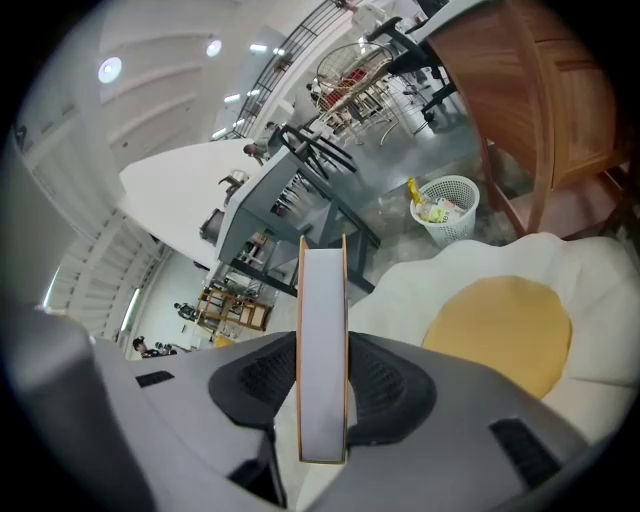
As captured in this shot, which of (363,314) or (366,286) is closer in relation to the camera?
(363,314)

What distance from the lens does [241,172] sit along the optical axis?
3.536 metres

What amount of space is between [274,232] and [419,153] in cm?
88.2

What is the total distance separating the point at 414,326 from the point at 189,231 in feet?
10.685

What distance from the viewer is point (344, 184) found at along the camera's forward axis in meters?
1.214

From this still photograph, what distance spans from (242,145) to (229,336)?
5.349 metres

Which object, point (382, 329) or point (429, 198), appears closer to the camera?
point (382, 329)

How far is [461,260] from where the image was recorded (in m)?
0.403

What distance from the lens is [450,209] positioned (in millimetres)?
512

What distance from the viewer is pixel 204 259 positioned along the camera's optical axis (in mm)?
2187

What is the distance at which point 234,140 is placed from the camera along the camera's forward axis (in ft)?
11.948

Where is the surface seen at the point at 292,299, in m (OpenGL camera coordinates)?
(-0.348, -0.426, -1.547)

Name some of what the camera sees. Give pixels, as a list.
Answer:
- book (323,299)

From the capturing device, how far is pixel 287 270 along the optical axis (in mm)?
2012

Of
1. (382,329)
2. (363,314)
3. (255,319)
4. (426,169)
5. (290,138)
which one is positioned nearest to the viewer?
(382,329)

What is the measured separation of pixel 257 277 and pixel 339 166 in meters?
1.493

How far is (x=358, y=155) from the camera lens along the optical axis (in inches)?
54.08

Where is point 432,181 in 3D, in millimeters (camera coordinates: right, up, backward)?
(495, 359, -579)
